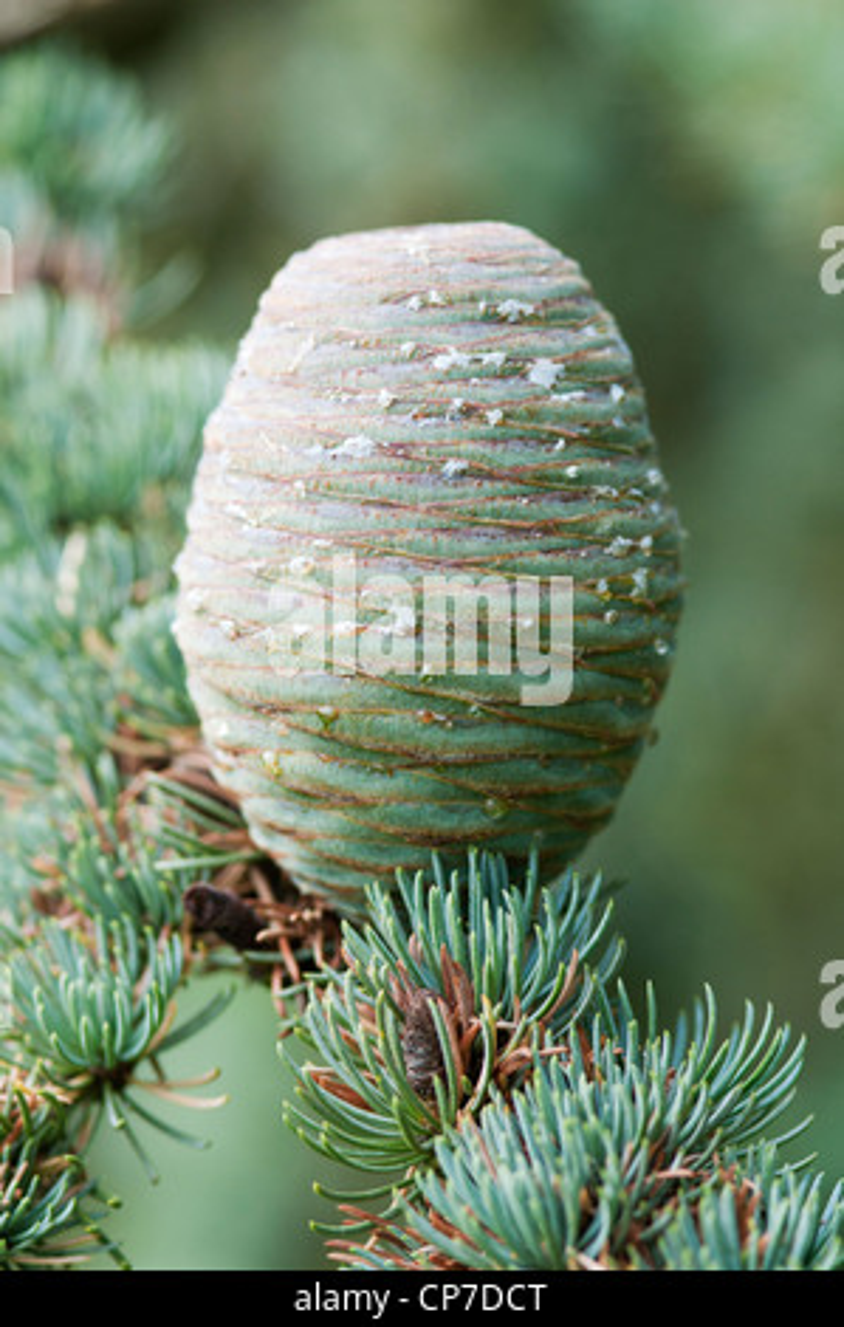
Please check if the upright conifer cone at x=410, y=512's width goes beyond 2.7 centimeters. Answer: yes
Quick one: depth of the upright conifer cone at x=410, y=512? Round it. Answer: I'd estimate 22 centimeters.
